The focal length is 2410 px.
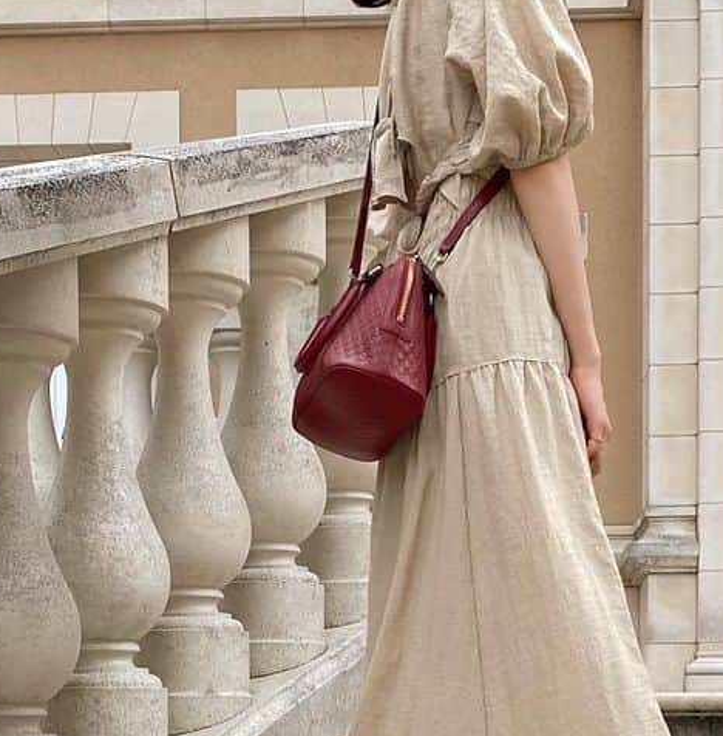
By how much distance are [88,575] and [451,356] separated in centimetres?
59

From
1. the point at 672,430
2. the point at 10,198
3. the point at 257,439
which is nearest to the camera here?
the point at 10,198

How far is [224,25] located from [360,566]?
6664 millimetres

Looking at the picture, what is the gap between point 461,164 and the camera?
294 cm

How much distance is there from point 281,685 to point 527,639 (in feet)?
2.98

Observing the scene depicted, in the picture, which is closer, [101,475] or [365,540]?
[101,475]

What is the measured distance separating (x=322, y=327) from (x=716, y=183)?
678 centimetres

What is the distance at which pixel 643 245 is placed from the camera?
980 cm

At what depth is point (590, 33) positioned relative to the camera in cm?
1021

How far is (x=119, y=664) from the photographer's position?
324 cm

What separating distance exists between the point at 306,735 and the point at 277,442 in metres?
0.45

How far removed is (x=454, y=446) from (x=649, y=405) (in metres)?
6.75

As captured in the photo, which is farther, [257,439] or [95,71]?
[95,71]

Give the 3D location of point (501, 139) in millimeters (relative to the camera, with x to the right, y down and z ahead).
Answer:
(167, -271, 2866)

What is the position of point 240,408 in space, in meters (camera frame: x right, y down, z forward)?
(-0.19, 0.06, 3.74)

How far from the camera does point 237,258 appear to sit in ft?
11.5

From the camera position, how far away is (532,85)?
2.84 m

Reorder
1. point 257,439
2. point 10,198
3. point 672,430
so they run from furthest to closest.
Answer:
point 672,430, point 257,439, point 10,198

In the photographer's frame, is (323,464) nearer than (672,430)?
Yes

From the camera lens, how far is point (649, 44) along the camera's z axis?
31.6 feet

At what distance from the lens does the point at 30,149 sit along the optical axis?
10.6 meters

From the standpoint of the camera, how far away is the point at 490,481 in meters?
2.85

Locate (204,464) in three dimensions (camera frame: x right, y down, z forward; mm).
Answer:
(-225, 138, 3462)
